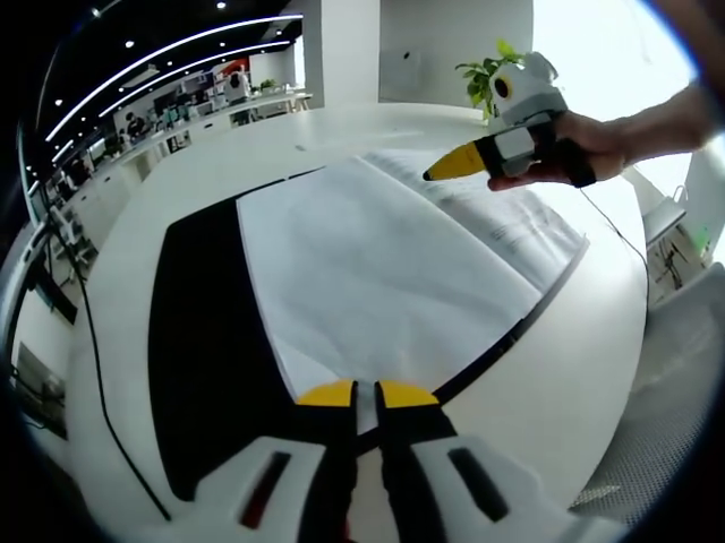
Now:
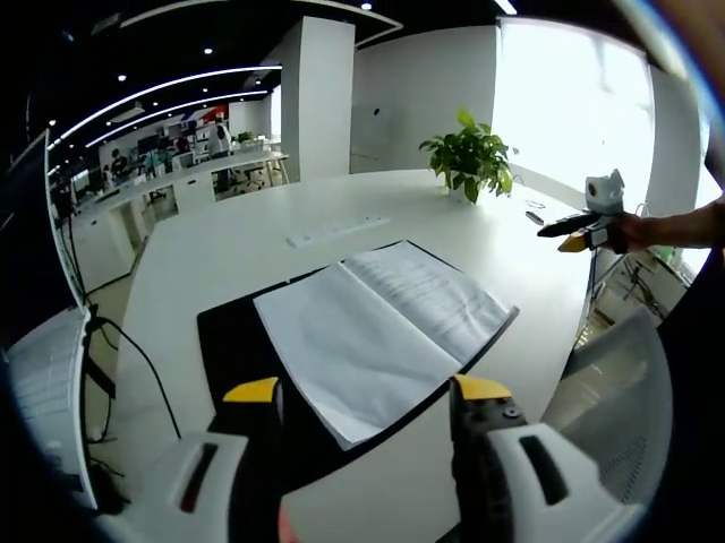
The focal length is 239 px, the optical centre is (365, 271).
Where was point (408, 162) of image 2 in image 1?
[442, 101]
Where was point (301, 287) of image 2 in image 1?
[301, 181]
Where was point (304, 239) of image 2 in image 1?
[317, 144]
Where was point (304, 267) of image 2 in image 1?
[311, 166]
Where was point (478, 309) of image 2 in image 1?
[546, 225]
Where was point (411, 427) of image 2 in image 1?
[461, 401]
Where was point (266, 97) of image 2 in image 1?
[289, 48]
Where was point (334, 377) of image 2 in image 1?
[326, 295]
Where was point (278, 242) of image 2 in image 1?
[284, 148]
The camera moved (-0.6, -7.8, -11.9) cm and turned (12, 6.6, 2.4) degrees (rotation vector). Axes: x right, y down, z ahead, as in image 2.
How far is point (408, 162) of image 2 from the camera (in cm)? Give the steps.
Match in image 1: (442, 101)
Lens distortion: too large to triangulate
Estimated depth ~ 291.4 cm
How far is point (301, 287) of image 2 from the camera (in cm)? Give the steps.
Match in image 1: (301, 181)
Lens distortion: too large to triangulate
Estimated depth ~ 40.7 cm
